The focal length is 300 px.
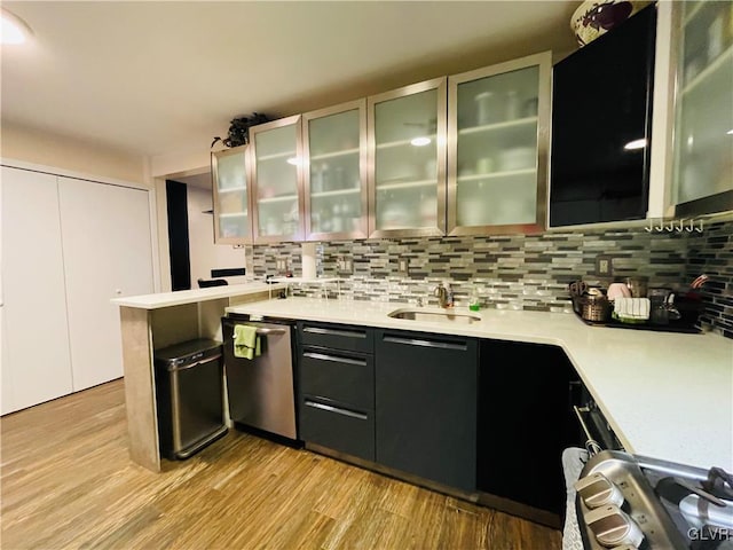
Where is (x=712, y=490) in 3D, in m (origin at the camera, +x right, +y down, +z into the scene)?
(0.55, 0.34, 0.48)

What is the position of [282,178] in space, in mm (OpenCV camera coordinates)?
(-641, -736, 2295)

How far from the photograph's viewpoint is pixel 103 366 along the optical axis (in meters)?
3.05

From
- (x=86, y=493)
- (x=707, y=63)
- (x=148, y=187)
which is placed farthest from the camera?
(x=148, y=187)

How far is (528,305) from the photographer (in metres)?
1.88

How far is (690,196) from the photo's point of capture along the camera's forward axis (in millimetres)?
1027

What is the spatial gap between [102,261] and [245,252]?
146 centimetres

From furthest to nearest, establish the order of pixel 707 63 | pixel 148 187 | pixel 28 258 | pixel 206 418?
pixel 148 187
pixel 28 258
pixel 206 418
pixel 707 63

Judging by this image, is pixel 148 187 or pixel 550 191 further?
pixel 148 187

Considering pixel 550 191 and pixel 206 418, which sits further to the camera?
pixel 206 418

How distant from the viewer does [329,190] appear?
6.98 ft

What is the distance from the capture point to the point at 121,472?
1.81 metres

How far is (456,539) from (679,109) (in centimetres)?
192

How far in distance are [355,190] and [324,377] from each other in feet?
4.00

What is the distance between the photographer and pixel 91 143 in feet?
9.75

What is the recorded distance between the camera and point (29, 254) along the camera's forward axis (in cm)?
253

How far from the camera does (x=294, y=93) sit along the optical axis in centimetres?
213

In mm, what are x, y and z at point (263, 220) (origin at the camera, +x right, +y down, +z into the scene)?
(-809, -429, 2381)

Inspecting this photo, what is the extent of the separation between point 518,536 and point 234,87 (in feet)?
9.82

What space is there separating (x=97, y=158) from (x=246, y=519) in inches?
142

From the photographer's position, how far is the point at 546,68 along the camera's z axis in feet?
4.87

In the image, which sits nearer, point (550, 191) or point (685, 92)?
point (685, 92)

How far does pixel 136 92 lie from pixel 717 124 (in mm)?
2968
